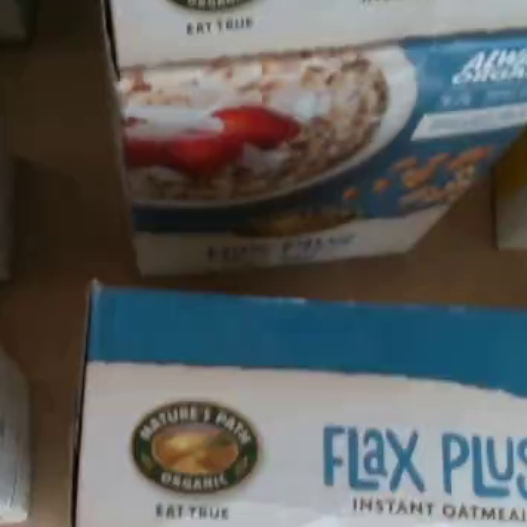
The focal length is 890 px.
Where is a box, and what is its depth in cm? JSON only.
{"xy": [304, 126], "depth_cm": 25.6}
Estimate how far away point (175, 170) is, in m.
0.281
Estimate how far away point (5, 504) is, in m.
0.334
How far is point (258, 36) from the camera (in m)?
0.221
